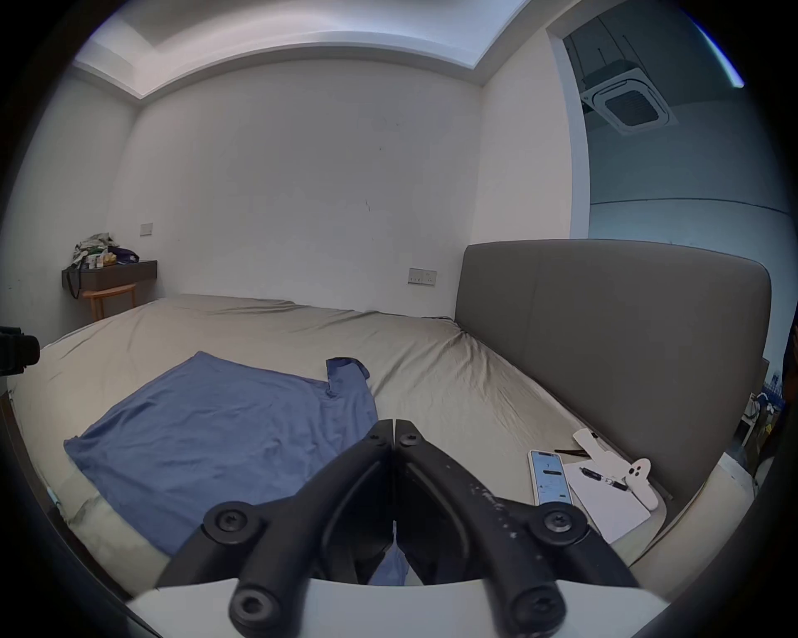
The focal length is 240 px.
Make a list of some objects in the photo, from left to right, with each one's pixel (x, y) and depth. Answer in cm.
1. white wall socket: [416, 276]; 145.7 cm
2. smartphone: [550, 484]; 29.9 cm

